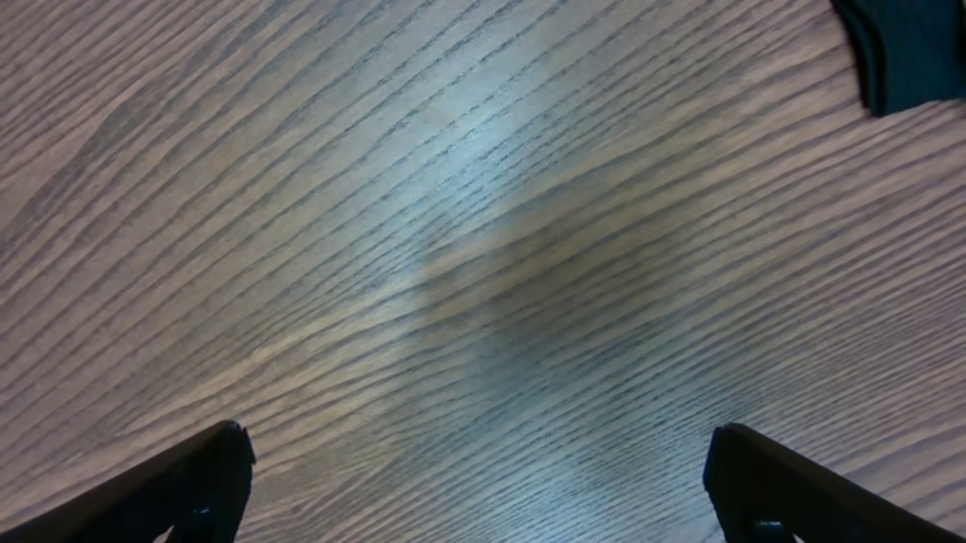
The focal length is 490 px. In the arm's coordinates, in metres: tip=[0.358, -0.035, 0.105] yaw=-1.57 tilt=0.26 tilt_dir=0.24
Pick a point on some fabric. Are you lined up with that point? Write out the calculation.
Fabric: at (907, 32)
Where the gripper would land: (497, 305)
Offset right in the picture ≈ 0.143 m
Offset up in the picture ≈ 0.104 m
Picture right, in the arm's axes = (cos(yaw), sin(yaw)) = (cos(-1.57), sin(-1.57)) = (0.001, -1.000)
Picture up, in the arm's axes = (-sin(yaw), cos(yaw)) = (1.000, 0.001)
Move = offset right * picture right + offset up * picture up = 0.143 * (0.001, -1.000) + 0.104 * (1.000, 0.001) = (0.104, -0.143) m
Target = tip + move = (0.358, -0.035) + (0.104, -0.143) = (0.462, -0.178) m
Length of the move = sqrt(0.104^2 + (-0.143)^2) = 0.177 m
Lined up (within 0.02 m)? 0.177 >= 0.02, so no
